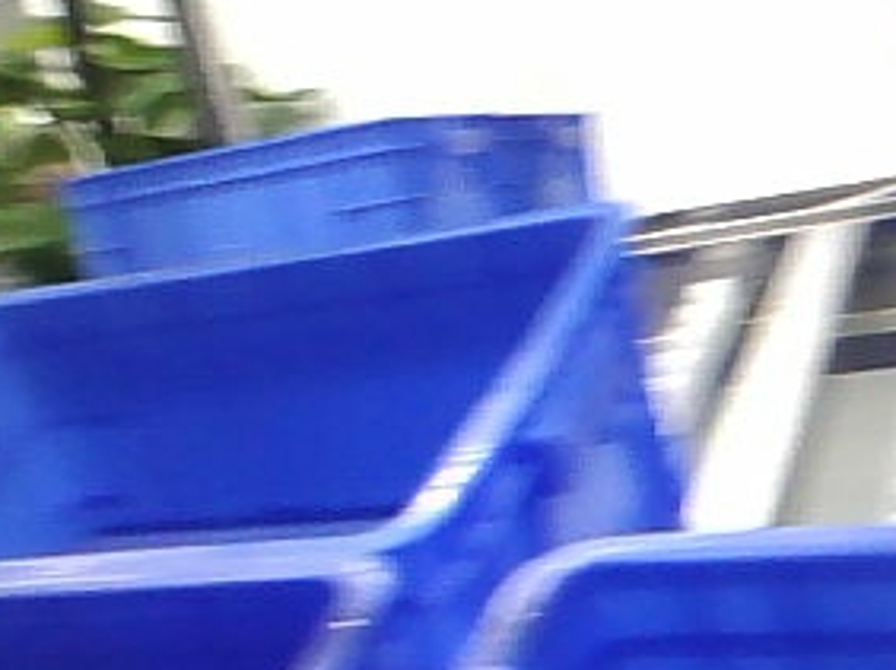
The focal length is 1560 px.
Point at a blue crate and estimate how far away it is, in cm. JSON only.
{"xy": [335, 188], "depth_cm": 160.5}
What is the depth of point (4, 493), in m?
0.93
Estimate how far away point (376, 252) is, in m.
0.82
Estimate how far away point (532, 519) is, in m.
0.61
